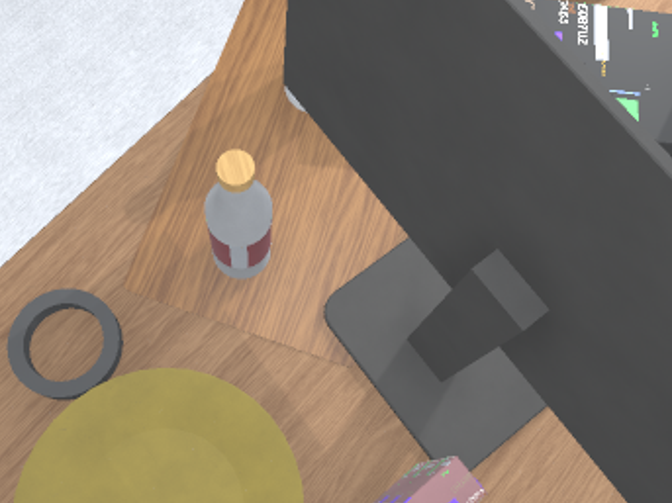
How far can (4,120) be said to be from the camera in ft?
5.435

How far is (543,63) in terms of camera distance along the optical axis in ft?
1.334

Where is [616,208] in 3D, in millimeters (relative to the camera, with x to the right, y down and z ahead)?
(147, -23, 432)

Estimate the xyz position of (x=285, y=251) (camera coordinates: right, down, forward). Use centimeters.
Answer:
(-5.4, 0.0, 85.9)

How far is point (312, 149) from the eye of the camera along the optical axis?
895 millimetres

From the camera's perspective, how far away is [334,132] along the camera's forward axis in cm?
72.2

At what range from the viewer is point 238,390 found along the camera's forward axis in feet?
2.612

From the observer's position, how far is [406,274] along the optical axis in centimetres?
85.3

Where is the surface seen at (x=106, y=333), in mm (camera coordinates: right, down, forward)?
(-223, 80, 796)

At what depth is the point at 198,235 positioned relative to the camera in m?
0.855

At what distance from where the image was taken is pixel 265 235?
2.451ft

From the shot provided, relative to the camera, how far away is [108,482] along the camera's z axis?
77.7 cm
